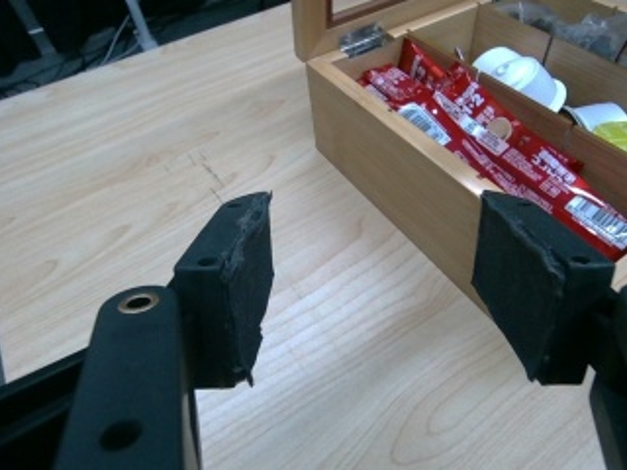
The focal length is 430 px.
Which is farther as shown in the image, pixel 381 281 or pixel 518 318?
pixel 381 281

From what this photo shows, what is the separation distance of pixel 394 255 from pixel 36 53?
87.38 inches

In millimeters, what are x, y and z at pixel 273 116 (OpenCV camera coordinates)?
(-34, -103, 373)

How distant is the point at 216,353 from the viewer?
0.083m

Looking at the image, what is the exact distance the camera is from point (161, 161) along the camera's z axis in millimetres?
349

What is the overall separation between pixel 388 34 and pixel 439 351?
0.218 m

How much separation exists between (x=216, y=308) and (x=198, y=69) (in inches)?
16.24

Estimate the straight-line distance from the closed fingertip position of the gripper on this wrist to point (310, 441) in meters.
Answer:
0.135

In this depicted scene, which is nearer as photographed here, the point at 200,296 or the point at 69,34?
the point at 200,296

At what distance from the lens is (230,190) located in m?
0.318

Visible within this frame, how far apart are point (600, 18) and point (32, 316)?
0.429 metres

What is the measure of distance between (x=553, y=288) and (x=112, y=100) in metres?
0.436

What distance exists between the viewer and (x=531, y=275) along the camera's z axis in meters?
0.082

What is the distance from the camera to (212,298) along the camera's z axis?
0.259ft

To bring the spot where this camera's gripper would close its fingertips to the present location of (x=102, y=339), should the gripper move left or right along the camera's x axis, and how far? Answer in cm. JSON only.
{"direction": "left", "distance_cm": 5.1}

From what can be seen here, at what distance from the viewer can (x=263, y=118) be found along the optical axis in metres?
0.373

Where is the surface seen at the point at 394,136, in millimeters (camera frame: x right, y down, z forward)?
(45, -54, 231)

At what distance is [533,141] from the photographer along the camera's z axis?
0.741ft

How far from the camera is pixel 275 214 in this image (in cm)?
29.9

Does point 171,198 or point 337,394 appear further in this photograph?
point 171,198

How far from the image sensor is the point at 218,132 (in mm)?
367

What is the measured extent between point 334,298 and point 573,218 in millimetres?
135

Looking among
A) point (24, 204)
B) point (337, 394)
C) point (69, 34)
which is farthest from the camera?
point (69, 34)

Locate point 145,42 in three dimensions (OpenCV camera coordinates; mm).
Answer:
(-702, -815, 1847)

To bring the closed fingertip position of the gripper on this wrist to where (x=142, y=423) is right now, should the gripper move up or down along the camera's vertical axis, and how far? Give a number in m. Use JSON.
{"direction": "down", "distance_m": 0.021}

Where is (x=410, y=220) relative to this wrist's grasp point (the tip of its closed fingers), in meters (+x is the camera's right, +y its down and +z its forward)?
(0.041, -0.011, 0.148)

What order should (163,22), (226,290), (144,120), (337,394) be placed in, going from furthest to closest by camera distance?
1. (163,22)
2. (144,120)
3. (337,394)
4. (226,290)
